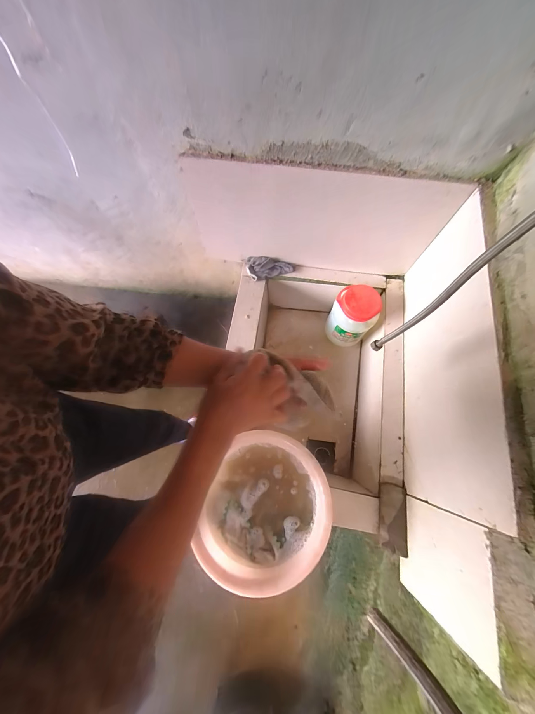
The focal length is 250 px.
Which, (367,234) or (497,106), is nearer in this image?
(497,106)

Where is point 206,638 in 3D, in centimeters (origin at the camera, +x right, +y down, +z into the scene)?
(-23.4, 108.7, 97.1)

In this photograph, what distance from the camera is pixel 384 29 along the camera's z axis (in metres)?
0.473

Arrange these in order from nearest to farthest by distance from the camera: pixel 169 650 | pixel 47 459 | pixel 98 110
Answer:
pixel 47 459, pixel 98 110, pixel 169 650

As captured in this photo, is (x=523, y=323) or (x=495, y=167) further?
(x=495, y=167)

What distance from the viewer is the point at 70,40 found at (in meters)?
0.522

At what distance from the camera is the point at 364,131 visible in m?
0.613

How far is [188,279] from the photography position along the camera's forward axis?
4.048ft

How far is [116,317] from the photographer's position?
32.2 cm

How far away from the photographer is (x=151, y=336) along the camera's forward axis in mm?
337

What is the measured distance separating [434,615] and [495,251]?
769 mm

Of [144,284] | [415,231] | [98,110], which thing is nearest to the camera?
[98,110]

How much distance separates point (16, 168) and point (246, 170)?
0.727 m

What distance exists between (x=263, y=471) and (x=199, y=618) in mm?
794

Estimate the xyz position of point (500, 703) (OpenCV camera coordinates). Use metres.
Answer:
(0.414, 0.615, 0.447)

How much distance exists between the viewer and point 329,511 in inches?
26.43

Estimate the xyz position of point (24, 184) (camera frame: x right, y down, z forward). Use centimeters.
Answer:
(-80.0, -56.9, 83.0)

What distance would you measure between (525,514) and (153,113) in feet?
3.700

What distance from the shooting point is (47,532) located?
0.788 ft

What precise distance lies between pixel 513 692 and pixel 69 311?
2.771 ft

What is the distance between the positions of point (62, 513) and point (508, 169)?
1.096 meters

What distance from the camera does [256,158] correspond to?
0.669m

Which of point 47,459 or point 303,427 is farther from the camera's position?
point 303,427
